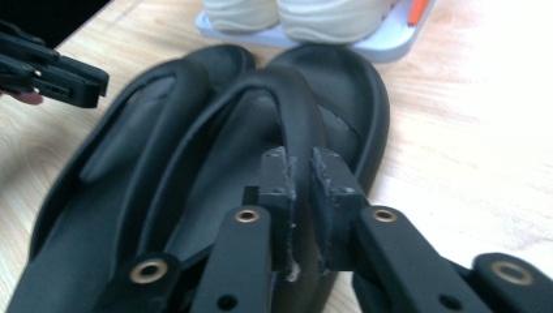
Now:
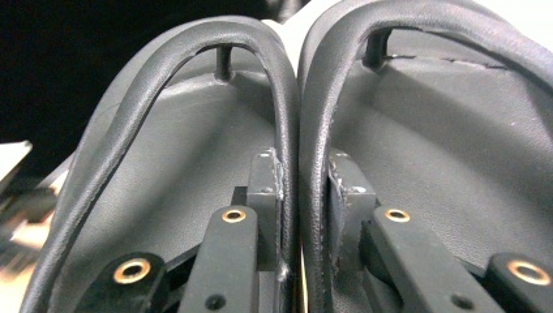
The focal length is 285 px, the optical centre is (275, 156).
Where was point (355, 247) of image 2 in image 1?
moved
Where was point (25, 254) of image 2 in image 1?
out of view
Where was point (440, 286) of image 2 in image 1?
on the gripper
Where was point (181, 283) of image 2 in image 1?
on the gripper
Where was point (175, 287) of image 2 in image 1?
on the gripper
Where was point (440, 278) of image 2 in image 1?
on the gripper
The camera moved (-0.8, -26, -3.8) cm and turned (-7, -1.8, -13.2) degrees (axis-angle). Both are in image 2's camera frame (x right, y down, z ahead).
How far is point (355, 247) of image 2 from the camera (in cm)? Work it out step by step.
Match in image 1: it moved, so can't triangulate
Estimated depth ≈ 8.1 cm
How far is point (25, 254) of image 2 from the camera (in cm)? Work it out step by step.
Match in image 1: out of view, so can't triangulate
Estimated depth ≈ 26.1 cm
